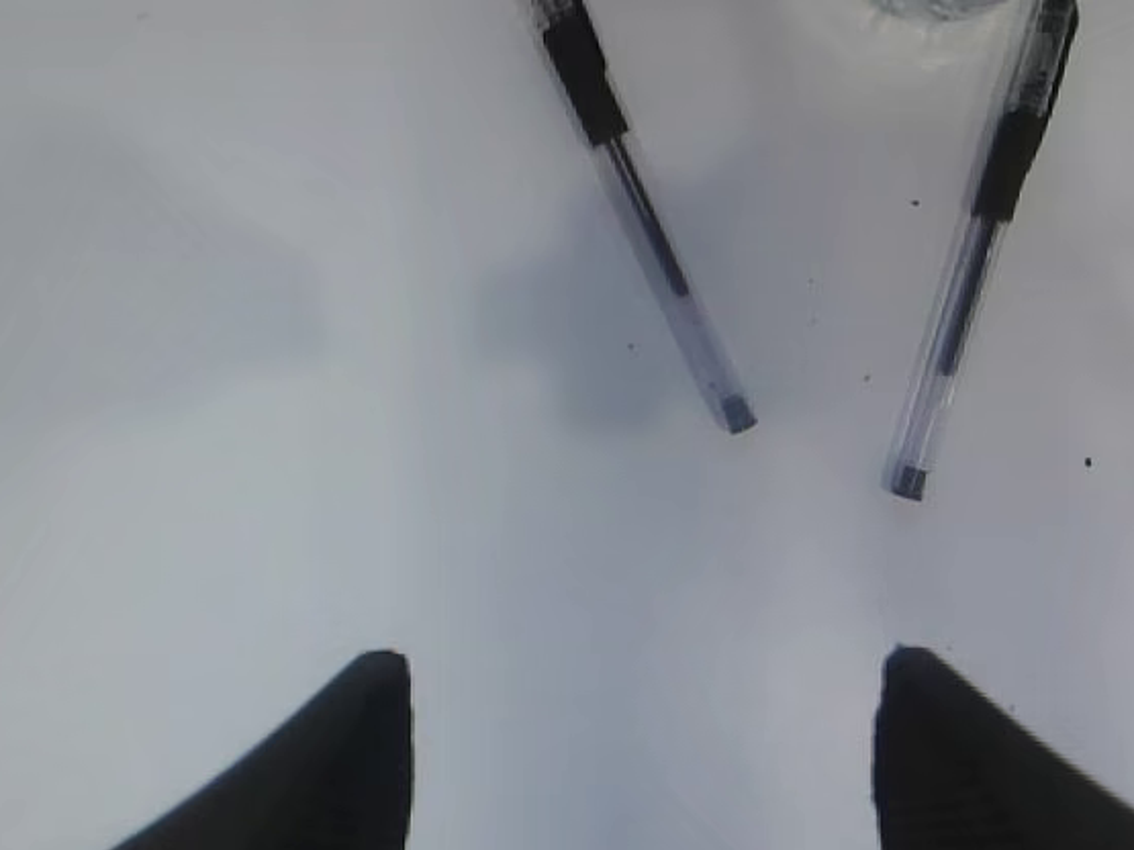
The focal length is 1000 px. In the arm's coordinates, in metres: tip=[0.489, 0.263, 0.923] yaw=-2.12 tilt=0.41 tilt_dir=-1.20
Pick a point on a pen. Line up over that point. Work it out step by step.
Pen: pixel (1010, 178)
Where the gripper would land: (497, 551)
Error right in the image: about 0.143 m
Error up in the image: about 0.104 m
Image right, in the arm's axes = (cos(yaw), sin(yaw)) = (cos(-2.12), sin(-2.12)) = (-0.522, -0.853)
Image up, in the arm's axes = (-sin(yaw), cos(yaw)) = (0.853, -0.522)
Move = error right * image right + error up * image up = 0.143 * (-0.522, -0.853) + 0.104 * (0.853, -0.522) = (0.014, -0.176) m
Target = tip + move = (0.489, 0.263) + (0.014, -0.176) = (0.503, 0.087) m
Length of the move = sqrt(0.014^2 + (-0.176)^2) = 0.177 m
Lined up before moving (within 0.02 m)? 0.177 >= 0.02, so no
